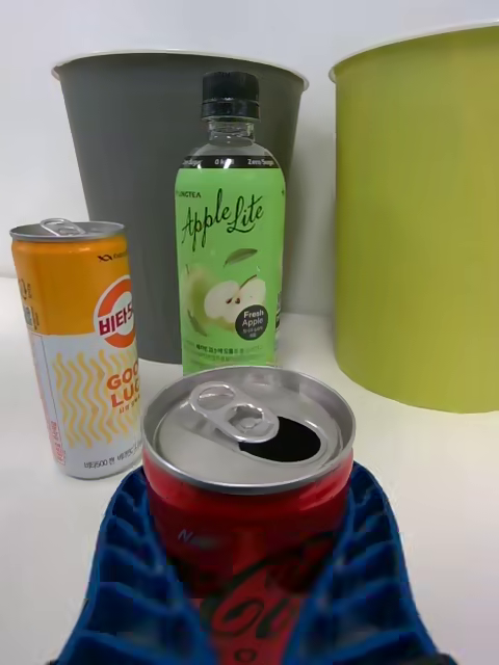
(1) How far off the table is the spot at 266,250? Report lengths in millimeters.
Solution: 119 millimeters.
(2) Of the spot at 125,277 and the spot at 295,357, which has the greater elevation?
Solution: The spot at 125,277.
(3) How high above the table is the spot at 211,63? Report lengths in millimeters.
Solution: 221 millimeters.
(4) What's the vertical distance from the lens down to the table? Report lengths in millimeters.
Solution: 162 millimeters.
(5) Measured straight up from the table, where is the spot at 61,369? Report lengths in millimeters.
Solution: 69 millimeters.
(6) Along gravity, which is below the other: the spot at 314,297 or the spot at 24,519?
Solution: The spot at 24,519.
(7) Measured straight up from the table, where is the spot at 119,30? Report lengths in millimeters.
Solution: 290 millimeters.
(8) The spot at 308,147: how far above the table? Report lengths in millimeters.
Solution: 181 millimeters.
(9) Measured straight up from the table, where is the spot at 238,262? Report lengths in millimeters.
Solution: 113 millimeters.
